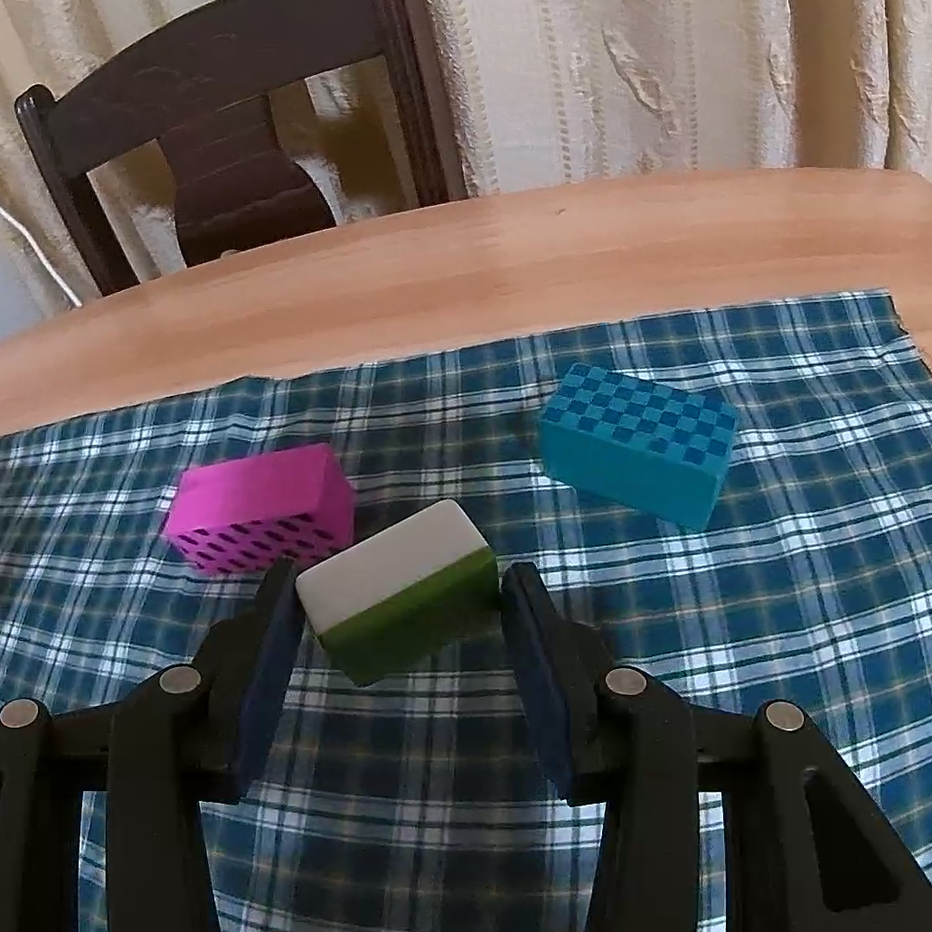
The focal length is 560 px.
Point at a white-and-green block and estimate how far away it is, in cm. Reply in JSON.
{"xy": [403, 599], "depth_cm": 10.4}
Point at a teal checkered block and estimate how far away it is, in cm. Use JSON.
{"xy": [638, 441], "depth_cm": 14.9}
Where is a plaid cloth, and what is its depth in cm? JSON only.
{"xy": [805, 631], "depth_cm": 11.9}
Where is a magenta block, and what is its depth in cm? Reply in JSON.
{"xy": [263, 509], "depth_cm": 17.1}
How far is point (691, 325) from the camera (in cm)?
20.6
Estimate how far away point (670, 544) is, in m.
0.154
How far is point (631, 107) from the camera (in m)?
0.478
